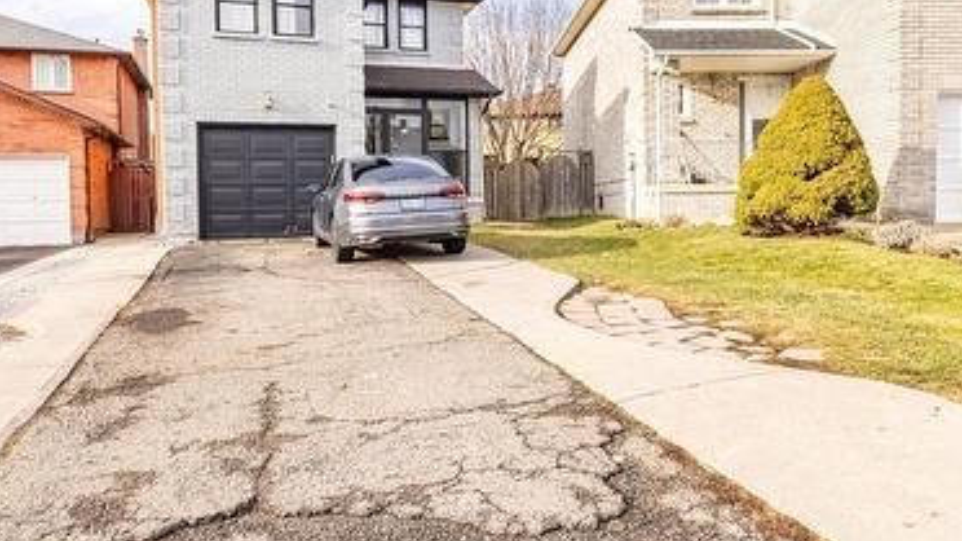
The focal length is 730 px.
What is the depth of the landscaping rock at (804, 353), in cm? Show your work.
Edges: (778, 354), (824, 358)
Actual size ≈ 32.1 cm
Size in the image = √((824 - 778)² + (358 - 354)²) = 46 px
Distance from the camera = focal length · actual size / size in the image = 730 · 32.1 / 46 = 509.4 cm
